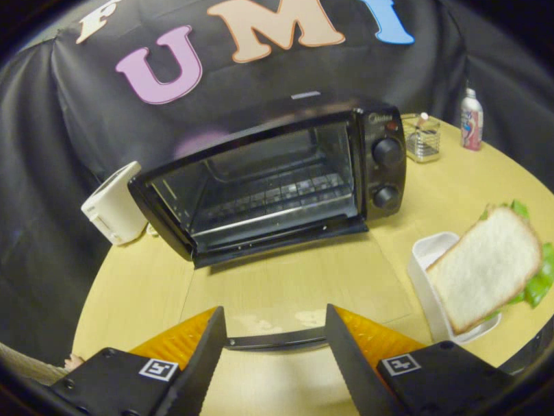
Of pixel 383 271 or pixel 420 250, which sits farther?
pixel 383 271

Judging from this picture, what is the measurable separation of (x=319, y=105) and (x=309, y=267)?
24.5cm

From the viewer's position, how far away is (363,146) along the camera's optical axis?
0.229 meters

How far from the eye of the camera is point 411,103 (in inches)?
24.44

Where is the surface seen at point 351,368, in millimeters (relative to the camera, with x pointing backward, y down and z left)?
(-75, 86, -36)

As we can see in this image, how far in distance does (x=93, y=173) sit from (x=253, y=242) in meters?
0.919

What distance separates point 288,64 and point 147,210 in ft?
2.024

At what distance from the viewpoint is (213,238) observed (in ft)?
1.076

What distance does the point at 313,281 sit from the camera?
10.78 inches

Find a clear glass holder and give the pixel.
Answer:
(421, 139)

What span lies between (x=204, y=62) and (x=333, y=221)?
0.657 metres

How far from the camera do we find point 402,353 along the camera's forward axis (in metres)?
0.068

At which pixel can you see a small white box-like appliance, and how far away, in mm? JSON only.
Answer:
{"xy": [114, 204], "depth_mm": 436}

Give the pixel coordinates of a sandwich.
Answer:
[489, 265]

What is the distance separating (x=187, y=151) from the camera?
23.7 cm

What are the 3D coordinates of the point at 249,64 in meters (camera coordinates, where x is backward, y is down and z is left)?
(-0.546, -0.503, 0.082)

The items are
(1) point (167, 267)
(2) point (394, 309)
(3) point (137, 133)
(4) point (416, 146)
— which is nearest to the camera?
(2) point (394, 309)

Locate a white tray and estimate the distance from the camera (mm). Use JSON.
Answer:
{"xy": [429, 252], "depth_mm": 229}

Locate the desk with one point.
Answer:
(470, 179)

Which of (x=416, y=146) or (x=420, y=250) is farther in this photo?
(x=416, y=146)

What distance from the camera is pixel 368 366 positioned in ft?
0.206

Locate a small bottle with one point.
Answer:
[470, 120]

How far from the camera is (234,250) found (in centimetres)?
32.0
